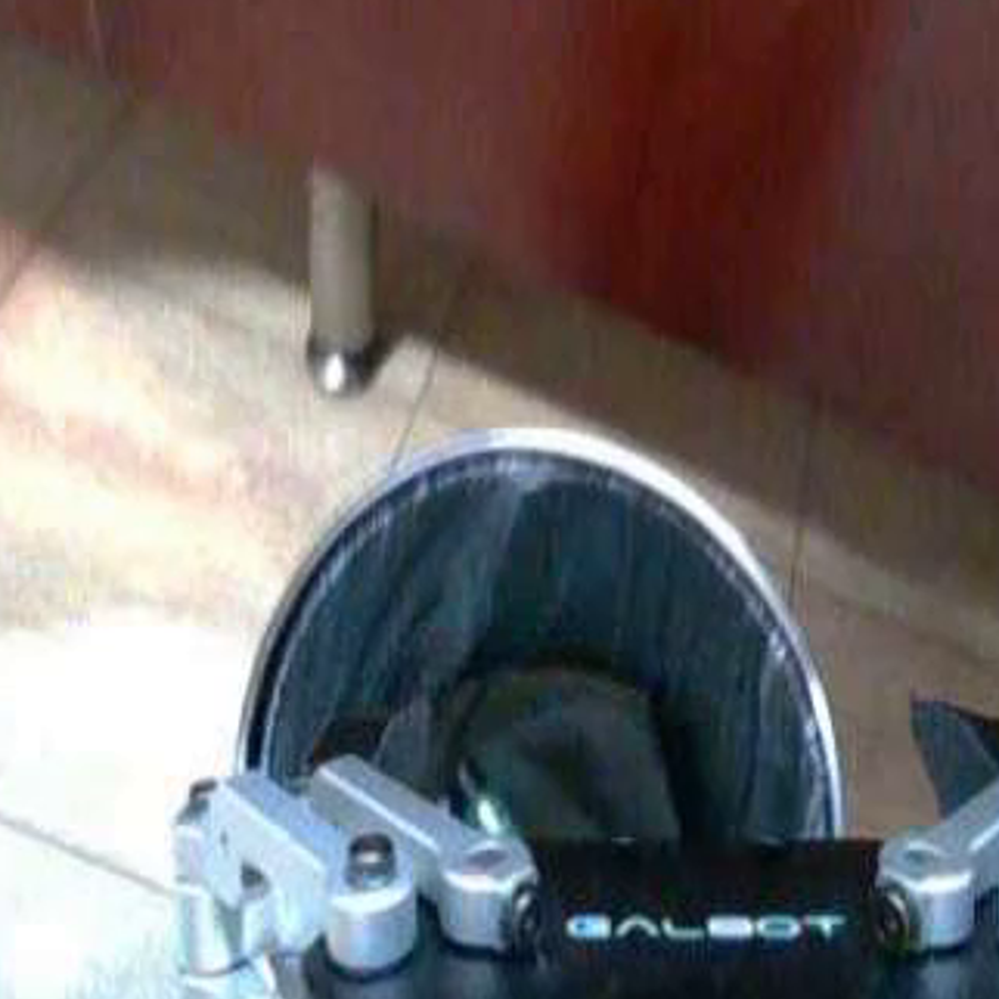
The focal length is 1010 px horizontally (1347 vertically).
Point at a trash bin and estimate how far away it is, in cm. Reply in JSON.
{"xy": [532, 625], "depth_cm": 49.5}
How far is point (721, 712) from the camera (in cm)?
46.3
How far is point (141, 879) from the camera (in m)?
0.55
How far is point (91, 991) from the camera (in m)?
0.52
